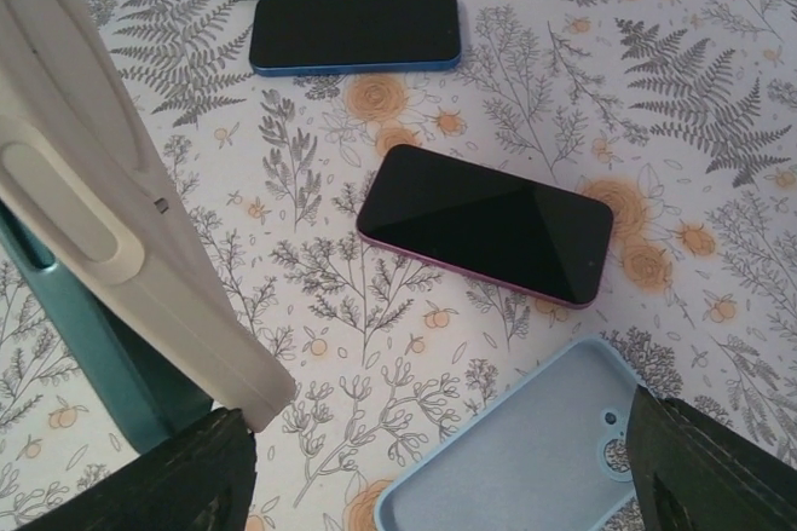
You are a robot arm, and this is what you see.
Input: Suppose the beige case at (x=32, y=110) gets bumped leftward in the photo. Does that move it toward the centre?
(A) yes (B) no
Output: B
Input: If a grasp were aimed at the exact centre of this view, on which side of the gripper would the beige case at (x=32, y=110) be, left or right?
(A) left (B) right
Output: A
